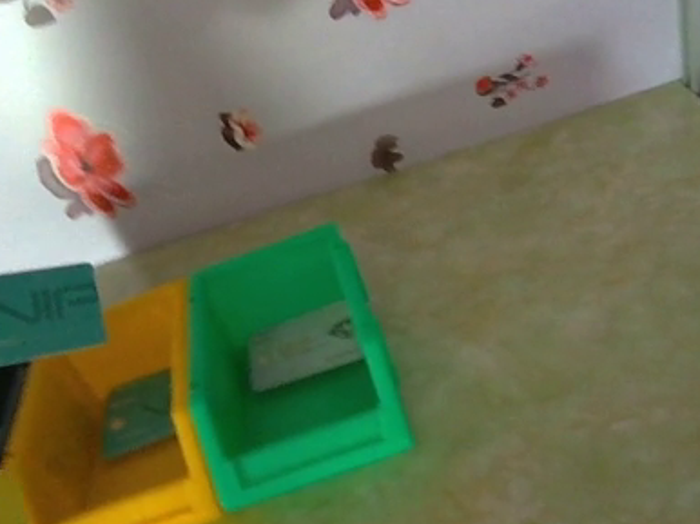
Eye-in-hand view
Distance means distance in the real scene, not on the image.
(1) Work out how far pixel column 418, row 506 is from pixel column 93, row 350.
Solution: About 11.1 inches apart.
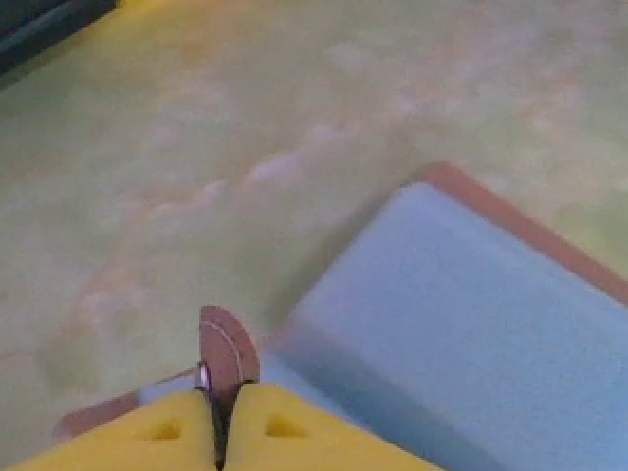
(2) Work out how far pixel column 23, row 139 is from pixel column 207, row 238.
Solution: About 2.7 inches apart.
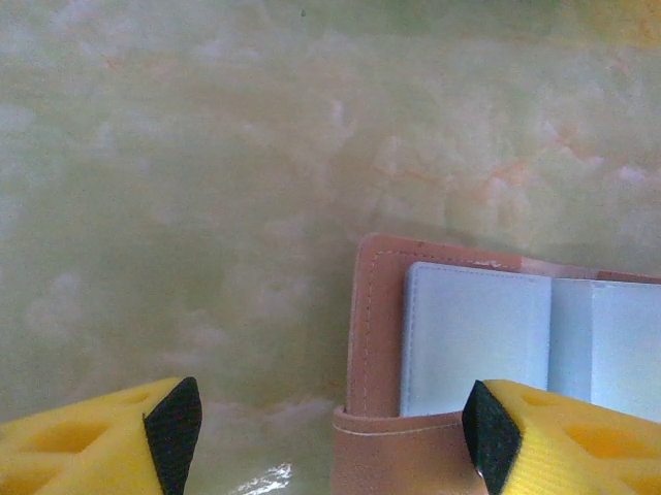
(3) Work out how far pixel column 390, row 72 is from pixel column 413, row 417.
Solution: About 3.8 inches apart.
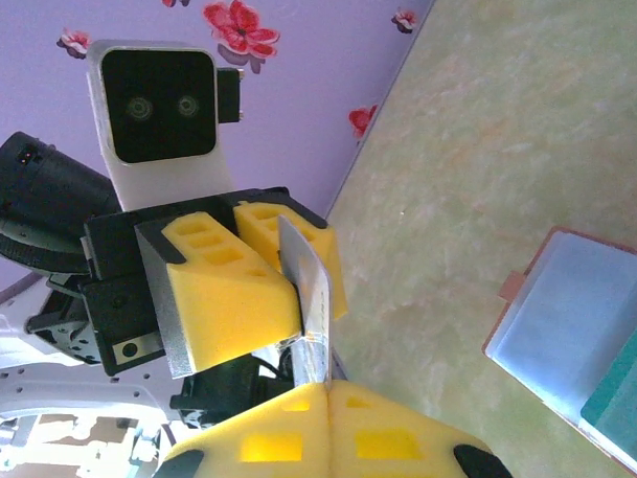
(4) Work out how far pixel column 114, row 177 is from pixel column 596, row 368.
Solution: About 10.0 inches apart.
